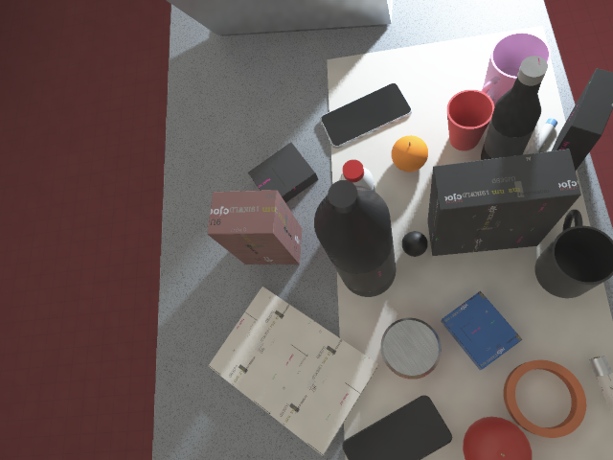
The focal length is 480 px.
Distance of the phone at <401, 434> from the lens, in millimeters? Answer in a sentence.
Answer:
Looking through the camera, the phone at <401, 434> is about 667 mm away.
Report the depth value at the book at <294, 369>. Measure in millimeters. Answer in a sentence.
Answer:
The book at <294, 369> is at a depth of 719 mm.
What depth would a depth sensor at the camera report for the marker at <542, 136>, in millimeters? Answer in a sentence.
Answer:
The distance from the camera to the marker at <542, 136> comes out to 757 mm.
how far away is point <522, 143> from the camera in this shot
Measure in millimeters. Answer in a sentence.
Answer:
The range from the camera to point <522, 143> is 681 mm.
Quick one: point <262, 384> or point <152, 361>, which is farther out from the camera? Answer in a sentence.
Answer:
Of point <152, 361> and point <262, 384>, the one with the larger depth is point <152, 361>.
I want to know how far the can at <411, 348> is from the camera. Measure in millimeters. Answer in a sentence.
Answer:
The photo places the can at <411, 348> at a depth of 676 mm.
Who's closer to the camera, point <501, 83> or point <608, 196>? Answer in a sentence.
Answer:
Between point <501, 83> and point <608, 196>, the lens is nearest to point <501, 83>.
